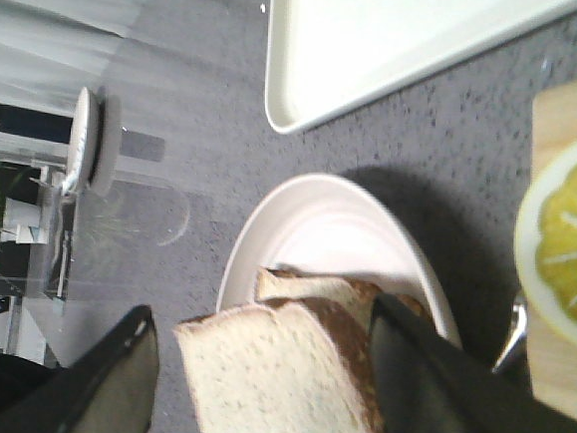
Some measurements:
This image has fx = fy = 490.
Imagine arms parked at each side of the frame. Which arm, left or right, would need to stretch more to reach the wooden cutting board near [553, 358]?
Answer: left
Suppose the photo fades out column by column, beginning on the right. Is the wooden cutting board near [553, 358] gone before the middle of the picture?
Answer: yes
